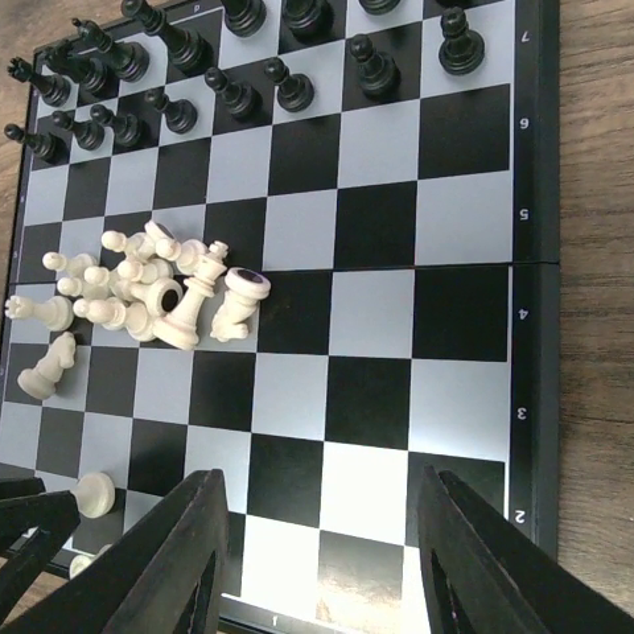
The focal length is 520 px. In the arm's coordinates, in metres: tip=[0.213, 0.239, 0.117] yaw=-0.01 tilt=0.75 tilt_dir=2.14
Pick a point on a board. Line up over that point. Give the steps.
Board: pixel (396, 217)
Where the gripper would land: (438, 459)
Offset right in the image ≈ -0.012 m
Offset up in the image ≈ 0.085 m
Image right, in the arm's axes = (cos(yaw), sin(yaw)) = (cos(-0.01), sin(-0.01)) = (1.000, -0.010)
Image up, in the arm's axes = (-sin(yaw), cos(yaw)) = (0.010, 1.000)
Move = offset right * image right + offset up * image up = -0.012 * (1.000, -0.010) + 0.085 * (0.010, 1.000) = (-0.011, 0.085) m
Goal = tip + move = (0.213, 0.239) + (-0.011, 0.085) = (0.202, 0.324) m
Distance to move = sqrt((-0.011)^2 + 0.085^2) = 0.086 m
Lined up to begin with (within 0.02 m)? 0.086 >= 0.02, so no
